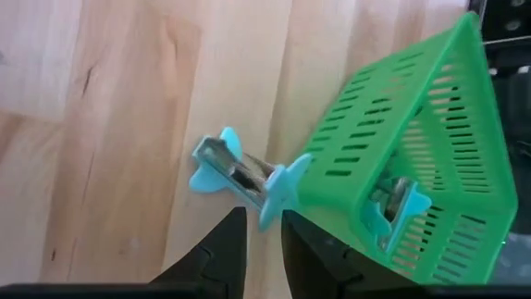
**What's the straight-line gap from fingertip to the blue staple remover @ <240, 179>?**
1 in

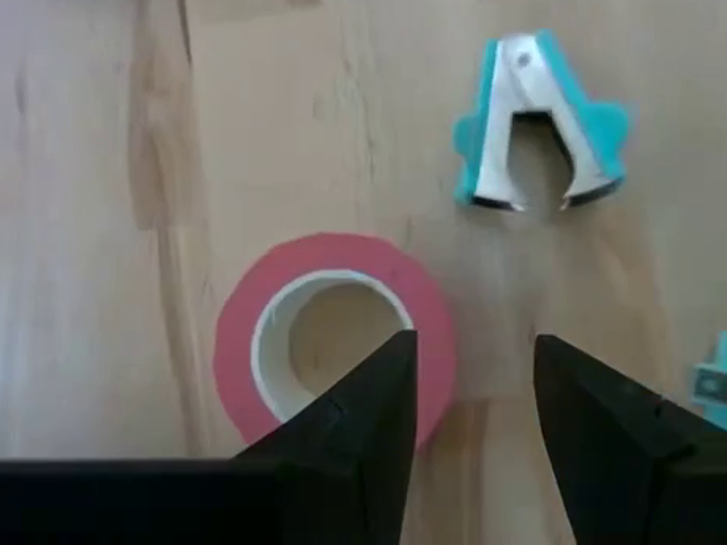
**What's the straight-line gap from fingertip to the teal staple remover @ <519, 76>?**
3 in

